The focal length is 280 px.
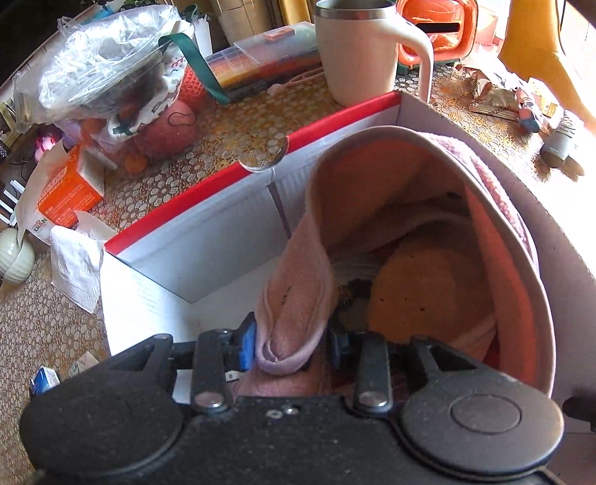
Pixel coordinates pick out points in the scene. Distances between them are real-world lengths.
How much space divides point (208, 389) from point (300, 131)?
12.6 centimetres

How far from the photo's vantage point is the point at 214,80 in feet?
0.751

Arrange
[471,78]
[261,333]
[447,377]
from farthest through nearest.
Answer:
1. [471,78]
2. [261,333]
3. [447,377]

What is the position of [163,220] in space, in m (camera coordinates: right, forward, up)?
(-0.067, 0.132, 0.018)

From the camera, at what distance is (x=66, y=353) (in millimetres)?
223

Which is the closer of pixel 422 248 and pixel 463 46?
pixel 422 248

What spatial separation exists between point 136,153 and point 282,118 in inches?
7.26

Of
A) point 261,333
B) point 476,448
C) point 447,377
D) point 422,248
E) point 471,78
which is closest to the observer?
point 476,448

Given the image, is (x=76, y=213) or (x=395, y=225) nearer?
(x=395, y=225)

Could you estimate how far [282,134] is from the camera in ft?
0.952

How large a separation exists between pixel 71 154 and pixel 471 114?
0.524 meters

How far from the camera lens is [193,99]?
0.292 meters

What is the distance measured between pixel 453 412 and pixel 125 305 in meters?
0.148

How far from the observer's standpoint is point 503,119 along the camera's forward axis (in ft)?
0.820

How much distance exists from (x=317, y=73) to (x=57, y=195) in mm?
390

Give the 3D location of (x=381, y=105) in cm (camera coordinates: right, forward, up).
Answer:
(5.3, 14.3, 8.9)

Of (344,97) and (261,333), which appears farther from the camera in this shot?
(344,97)

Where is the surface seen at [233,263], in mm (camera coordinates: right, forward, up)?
(-41, 192, -6)

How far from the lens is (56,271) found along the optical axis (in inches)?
10.36

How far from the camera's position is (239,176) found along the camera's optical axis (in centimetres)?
13.6

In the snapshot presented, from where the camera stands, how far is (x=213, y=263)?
18.0cm

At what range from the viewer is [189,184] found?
0.930 feet

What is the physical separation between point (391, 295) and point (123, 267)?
0.478ft
